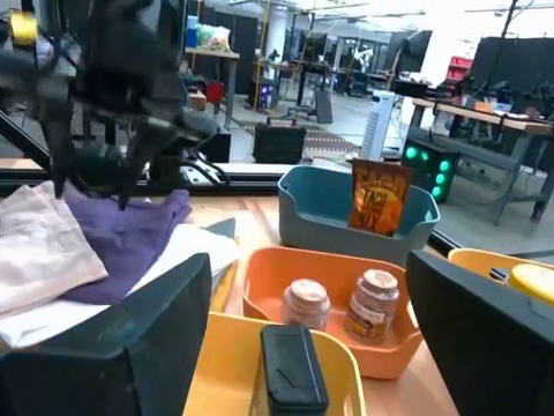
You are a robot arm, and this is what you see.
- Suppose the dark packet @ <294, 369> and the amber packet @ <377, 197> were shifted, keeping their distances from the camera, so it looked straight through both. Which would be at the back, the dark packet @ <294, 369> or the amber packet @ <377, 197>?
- The amber packet
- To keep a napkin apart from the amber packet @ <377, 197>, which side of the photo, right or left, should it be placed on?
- Left
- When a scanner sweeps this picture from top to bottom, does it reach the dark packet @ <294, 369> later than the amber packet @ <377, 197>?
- Yes
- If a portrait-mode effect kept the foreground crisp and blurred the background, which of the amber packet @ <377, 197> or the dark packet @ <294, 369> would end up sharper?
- The dark packet
